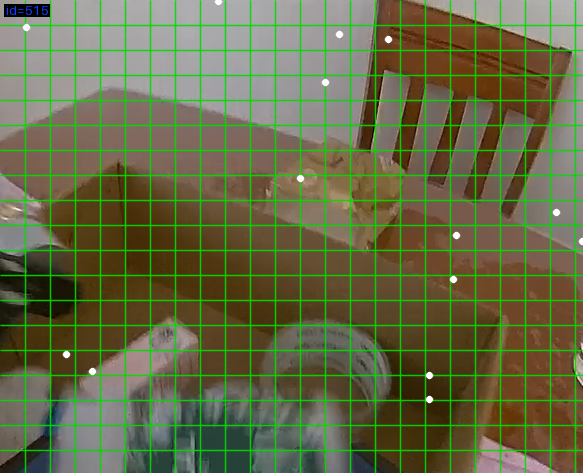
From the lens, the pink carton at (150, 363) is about thirty-two centimetres away.
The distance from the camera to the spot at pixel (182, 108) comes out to seventy-two centimetres.
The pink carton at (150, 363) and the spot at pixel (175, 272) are ten centimetres apart.
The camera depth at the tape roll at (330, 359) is thirty-seven centimetres.
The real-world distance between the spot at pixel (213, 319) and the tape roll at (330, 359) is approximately ten centimetres.
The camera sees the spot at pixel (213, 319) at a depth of forty centimetres.
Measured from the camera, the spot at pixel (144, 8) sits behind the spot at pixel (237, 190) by sixty-nine centimetres.
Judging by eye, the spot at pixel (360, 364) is thirty-five centimetres from the camera.
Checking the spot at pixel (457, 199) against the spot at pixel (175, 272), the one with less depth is the spot at pixel (175, 272).
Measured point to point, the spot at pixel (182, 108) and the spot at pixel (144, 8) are seventy-one centimetres apart.
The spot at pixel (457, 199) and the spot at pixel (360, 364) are thirty-three centimetres apart.
